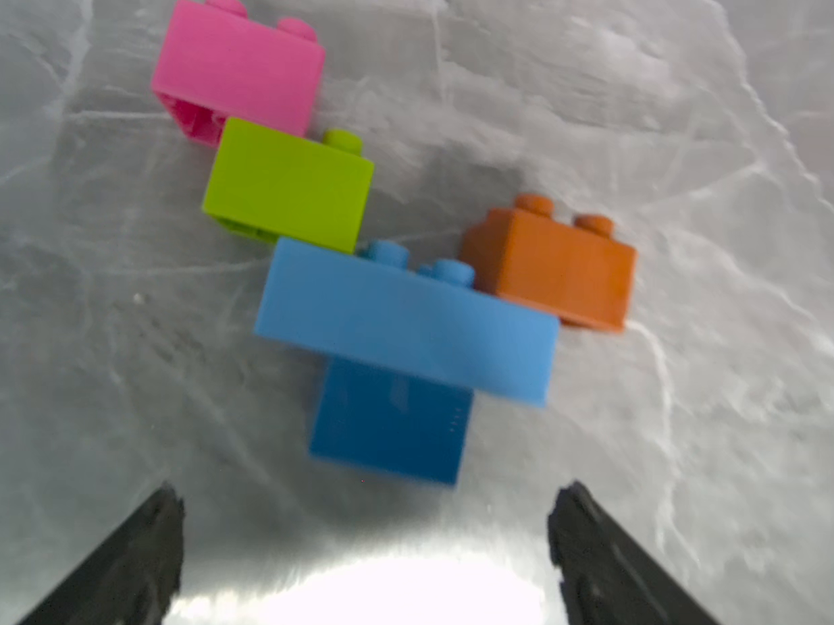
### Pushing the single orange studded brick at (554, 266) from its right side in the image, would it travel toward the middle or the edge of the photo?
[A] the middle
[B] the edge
A

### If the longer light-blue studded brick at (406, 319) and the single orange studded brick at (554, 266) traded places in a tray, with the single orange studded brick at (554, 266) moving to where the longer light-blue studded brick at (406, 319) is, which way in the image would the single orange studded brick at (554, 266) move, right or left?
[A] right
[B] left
B

